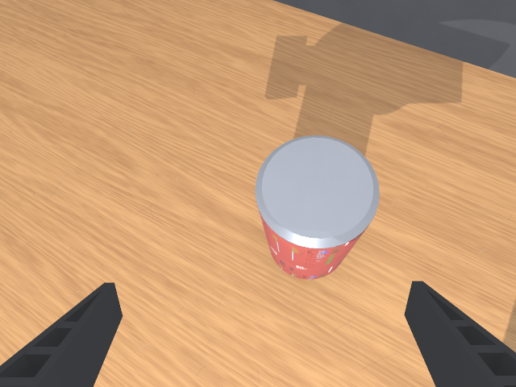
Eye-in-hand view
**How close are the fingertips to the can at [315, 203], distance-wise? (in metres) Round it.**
My estimate: 0.06 metres.

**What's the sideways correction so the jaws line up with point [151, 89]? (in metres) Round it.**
Around 0.12 metres to the left.

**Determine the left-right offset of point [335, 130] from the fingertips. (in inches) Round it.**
Approximately 3 inches to the right.

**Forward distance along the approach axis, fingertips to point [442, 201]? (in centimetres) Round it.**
About 16 centimetres along the axis.

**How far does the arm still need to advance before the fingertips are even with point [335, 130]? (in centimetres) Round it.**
23 centimetres from the fingertips.

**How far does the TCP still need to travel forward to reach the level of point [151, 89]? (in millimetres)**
Around 288 millimetres forward.

